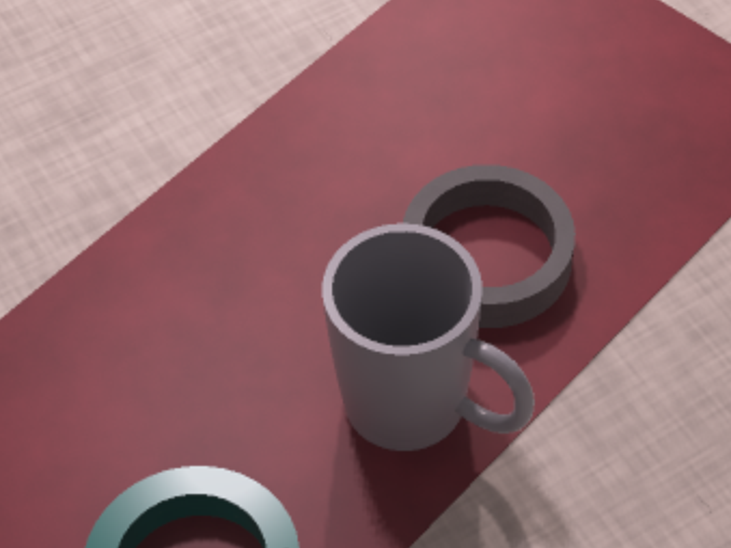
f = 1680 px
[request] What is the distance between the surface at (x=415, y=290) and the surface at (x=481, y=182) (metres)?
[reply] 0.113
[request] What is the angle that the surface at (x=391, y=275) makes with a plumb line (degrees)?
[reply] 3
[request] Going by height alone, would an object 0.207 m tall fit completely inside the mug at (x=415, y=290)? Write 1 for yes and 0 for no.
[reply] 0
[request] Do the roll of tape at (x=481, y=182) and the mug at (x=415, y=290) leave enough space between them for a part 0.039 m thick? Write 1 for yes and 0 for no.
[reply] 0
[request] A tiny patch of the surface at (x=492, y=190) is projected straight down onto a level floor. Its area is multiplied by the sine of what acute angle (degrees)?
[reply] 2
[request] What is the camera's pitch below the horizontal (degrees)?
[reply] 54
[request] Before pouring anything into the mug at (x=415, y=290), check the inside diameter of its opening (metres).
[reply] 0.069
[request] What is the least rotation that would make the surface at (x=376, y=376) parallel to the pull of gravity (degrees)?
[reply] 2
